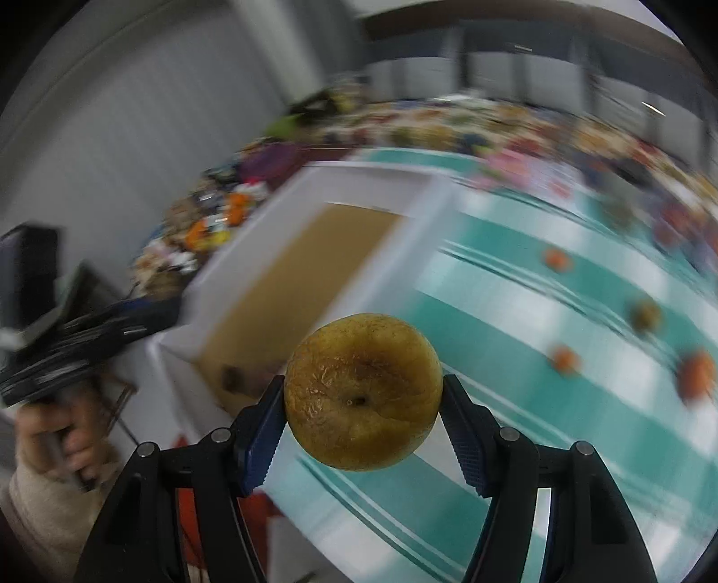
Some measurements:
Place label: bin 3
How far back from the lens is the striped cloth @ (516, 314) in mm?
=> 311mm
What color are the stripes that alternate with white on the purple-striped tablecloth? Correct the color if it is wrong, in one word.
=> Green
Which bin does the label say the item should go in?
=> Bin 3
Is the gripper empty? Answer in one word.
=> No
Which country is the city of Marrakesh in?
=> Marrakesh is in Morocco.
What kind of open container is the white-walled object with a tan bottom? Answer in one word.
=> Box
